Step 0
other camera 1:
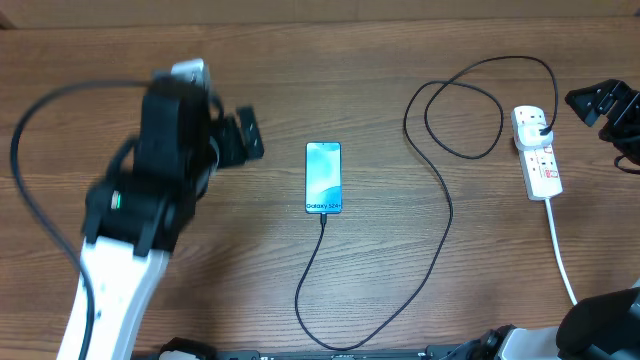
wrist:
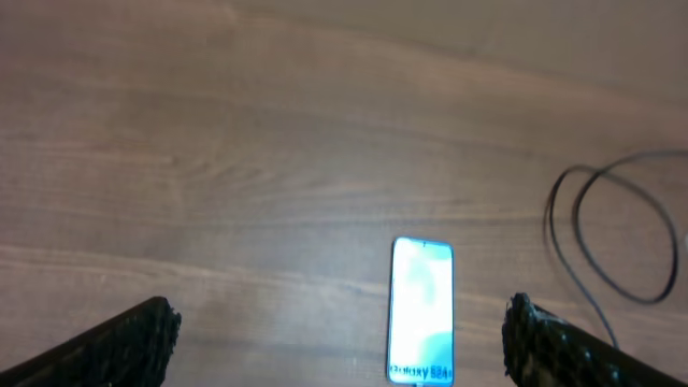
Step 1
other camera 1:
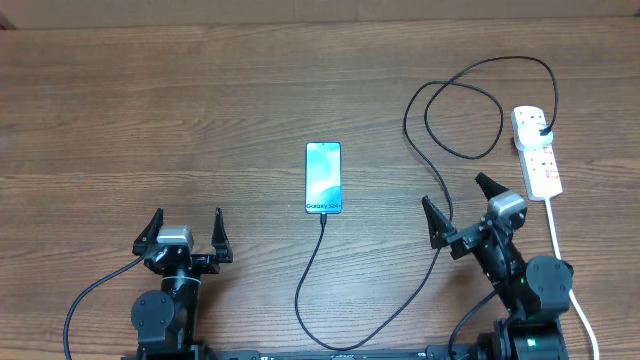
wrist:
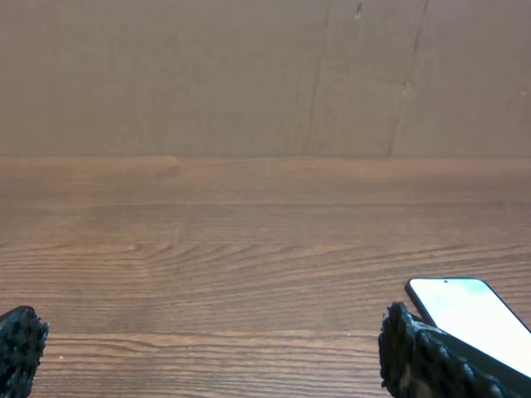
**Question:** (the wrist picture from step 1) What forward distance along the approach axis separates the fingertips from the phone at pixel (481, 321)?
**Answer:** 15.7 cm.

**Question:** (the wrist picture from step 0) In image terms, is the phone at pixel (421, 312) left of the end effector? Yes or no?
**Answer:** No.

